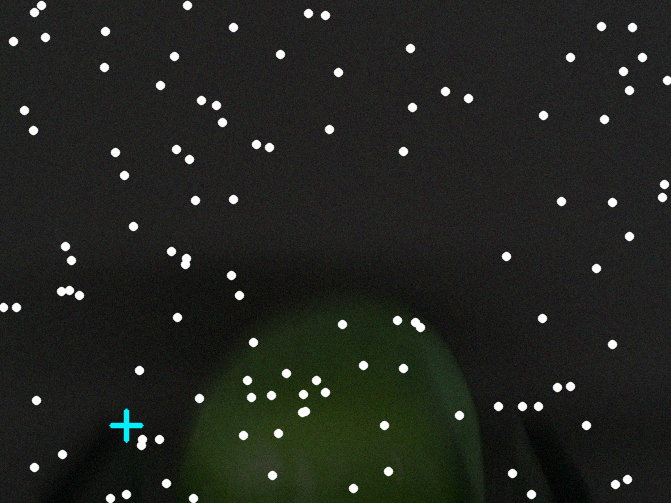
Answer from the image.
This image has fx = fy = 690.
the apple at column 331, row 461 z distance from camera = 12 cm
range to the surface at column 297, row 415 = 12 cm
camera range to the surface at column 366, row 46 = 16 cm
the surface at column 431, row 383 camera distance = 13 cm
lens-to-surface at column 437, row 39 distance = 16 cm
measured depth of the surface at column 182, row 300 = 18 cm
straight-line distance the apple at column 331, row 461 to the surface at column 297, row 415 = 1 cm
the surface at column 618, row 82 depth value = 16 cm
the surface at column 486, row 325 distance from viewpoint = 18 cm
